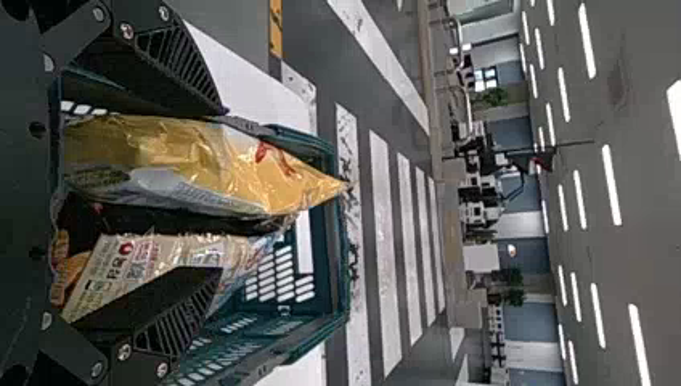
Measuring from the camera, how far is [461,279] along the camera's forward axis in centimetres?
696.8

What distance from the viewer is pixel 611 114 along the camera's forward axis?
16.532 feet

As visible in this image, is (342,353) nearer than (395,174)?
Yes

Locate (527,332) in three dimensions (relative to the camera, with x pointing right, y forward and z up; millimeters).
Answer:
(7129, 13183, -5373)

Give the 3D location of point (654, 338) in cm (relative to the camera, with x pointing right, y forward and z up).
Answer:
(399.3, 440.2, -187.5)

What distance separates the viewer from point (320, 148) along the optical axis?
1.294ft

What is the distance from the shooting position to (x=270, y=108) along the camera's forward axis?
582 millimetres

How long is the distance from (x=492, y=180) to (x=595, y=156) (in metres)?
3.397

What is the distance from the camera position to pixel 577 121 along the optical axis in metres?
6.902

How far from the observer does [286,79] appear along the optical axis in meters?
2.064

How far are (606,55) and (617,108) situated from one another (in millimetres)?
837

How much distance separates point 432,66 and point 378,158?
13.447 ft

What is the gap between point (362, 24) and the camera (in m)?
3.506

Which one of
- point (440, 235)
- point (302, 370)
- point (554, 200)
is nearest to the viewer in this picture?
point (302, 370)

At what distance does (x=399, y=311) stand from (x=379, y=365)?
726mm

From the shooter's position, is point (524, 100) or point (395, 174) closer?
point (395, 174)

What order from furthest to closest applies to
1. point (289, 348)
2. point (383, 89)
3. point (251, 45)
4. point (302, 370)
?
point (383, 89), point (251, 45), point (302, 370), point (289, 348)

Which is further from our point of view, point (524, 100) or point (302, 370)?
point (524, 100)

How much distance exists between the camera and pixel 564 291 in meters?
10.704

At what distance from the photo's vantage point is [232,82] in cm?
49.2

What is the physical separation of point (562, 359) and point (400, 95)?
1297.1 cm

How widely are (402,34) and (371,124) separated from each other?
2.554m

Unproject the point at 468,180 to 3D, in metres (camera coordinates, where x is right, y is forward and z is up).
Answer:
(3.215, 8.777, 0.263)
